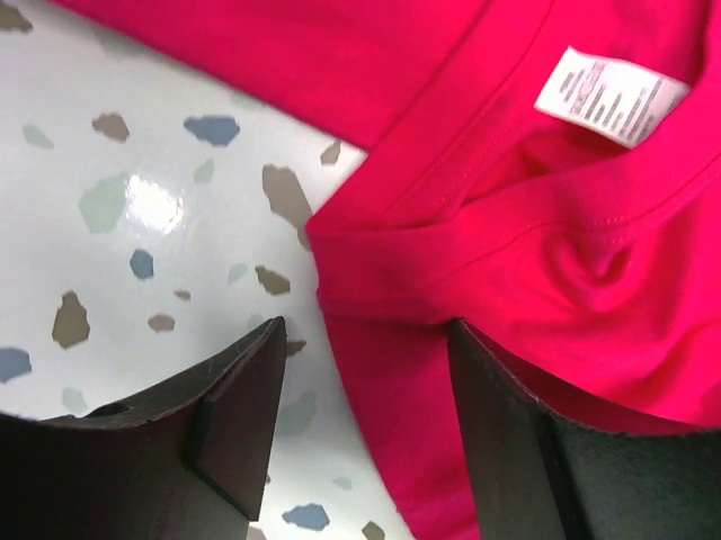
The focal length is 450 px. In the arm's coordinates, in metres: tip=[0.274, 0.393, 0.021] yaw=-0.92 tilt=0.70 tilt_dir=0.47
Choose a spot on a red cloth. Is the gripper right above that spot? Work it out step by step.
Red cloth: pixel (489, 213)
Spot straight below the gripper: (363, 325)
Error right in the picture ≈ 0.041 m
Error up in the picture ≈ 0.039 m
Picture right, in the arm's axes = (cos(yaw), sin(yaw)) = (cos(-0.92), sin(-0.92)) = (0.606, -0.796)
Picture up, in the arm's axes = (-sin(yaw), cos(yaw)) = (0.796, 0.606)
Move = error right × picture right + error up × picture up = 0.041 × (0.606, -0.796) + 0.039 × (0.796, 0.606) = (0.056, -0.009) m
Goal = tip + move = (0.274, 0.393) + (0.056, -0.009) = (0.330, 0.384) m
Distance to move = √(0.056² + (-0.009)²) = 0.057 m
Lined up (within 0.02 m)? 0.057 ≥ 0.02, so no
